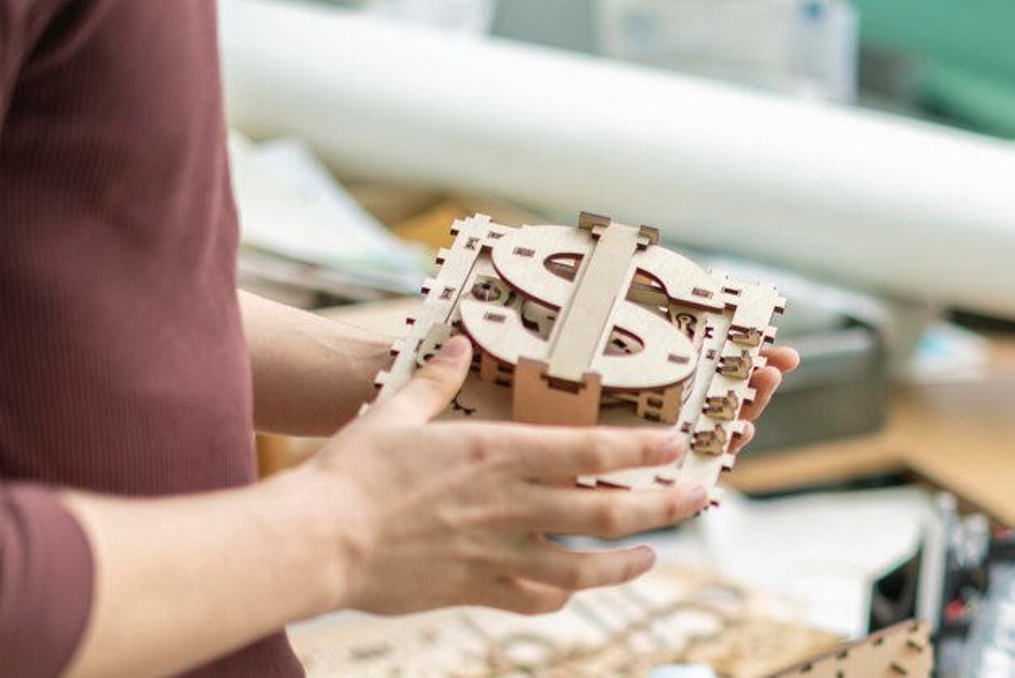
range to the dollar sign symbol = 93.8 centimeters.
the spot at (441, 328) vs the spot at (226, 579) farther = The spot at (441, 328).
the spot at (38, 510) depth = 77.3 centimeters.
